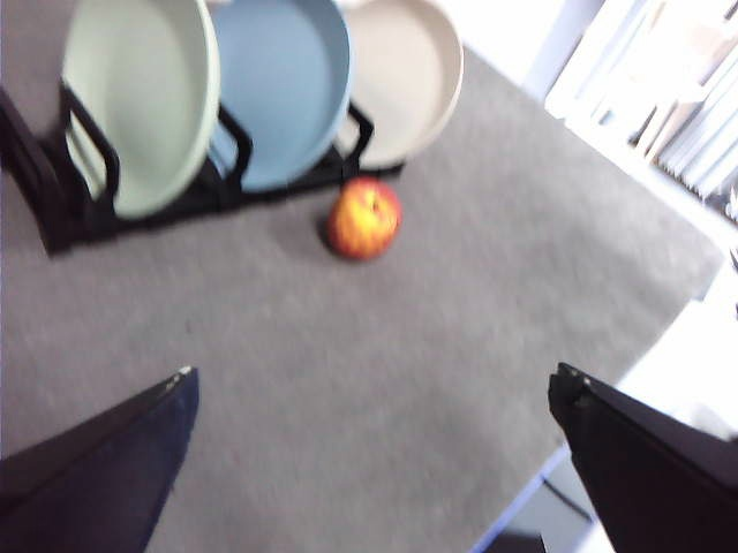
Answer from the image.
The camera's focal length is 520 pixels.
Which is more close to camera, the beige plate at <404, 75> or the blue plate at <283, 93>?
the blue plate
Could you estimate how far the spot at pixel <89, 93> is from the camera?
46.1 cm
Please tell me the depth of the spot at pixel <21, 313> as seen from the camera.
37.2 cm
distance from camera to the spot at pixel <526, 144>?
87.0 cm
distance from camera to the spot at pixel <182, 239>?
47.1 cm
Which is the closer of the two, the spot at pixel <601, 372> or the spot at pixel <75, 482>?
the spot at pixel <75, 482>
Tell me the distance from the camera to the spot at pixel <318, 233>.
54.0 cm
